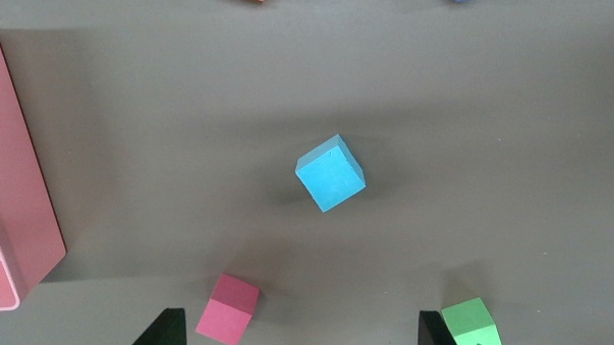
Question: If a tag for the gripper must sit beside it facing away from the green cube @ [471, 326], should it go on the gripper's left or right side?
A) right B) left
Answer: B

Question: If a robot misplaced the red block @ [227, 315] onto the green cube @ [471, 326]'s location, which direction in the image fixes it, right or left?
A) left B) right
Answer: A

